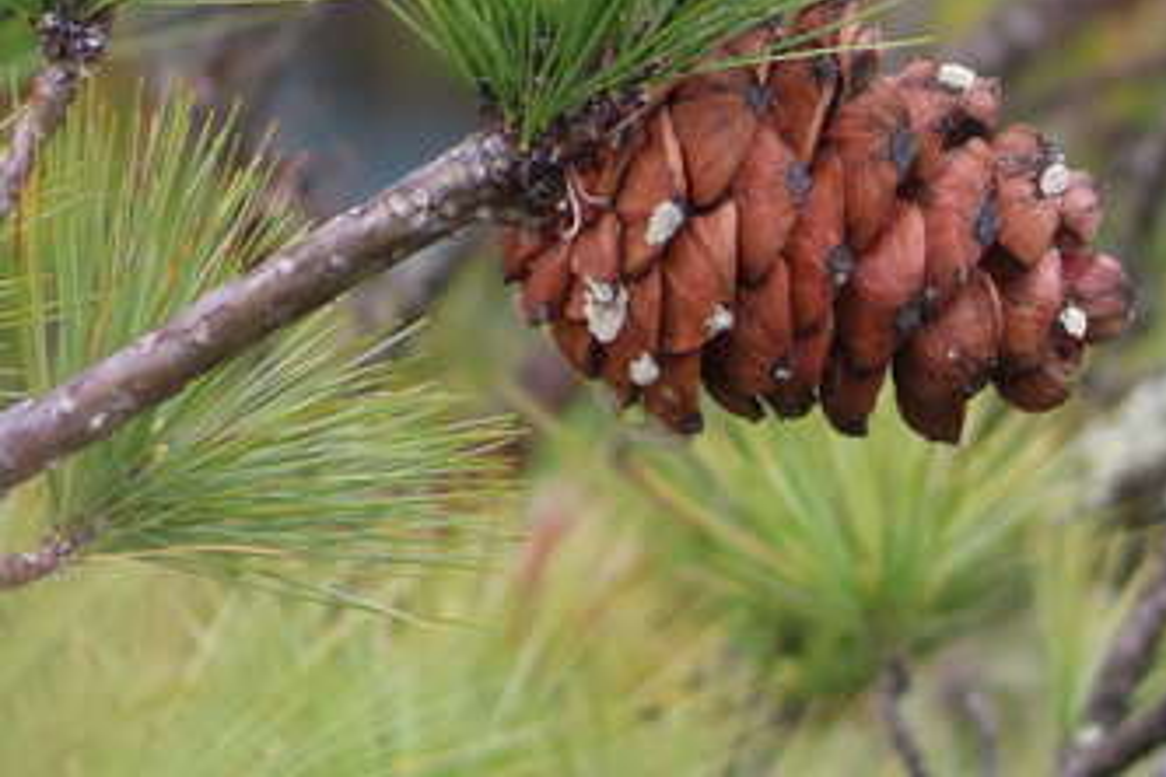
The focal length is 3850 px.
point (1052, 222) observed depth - 64.6 cm
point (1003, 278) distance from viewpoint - 64.8 cm
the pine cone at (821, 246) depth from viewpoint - 63.2 cm
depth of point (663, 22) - 61.6 cm
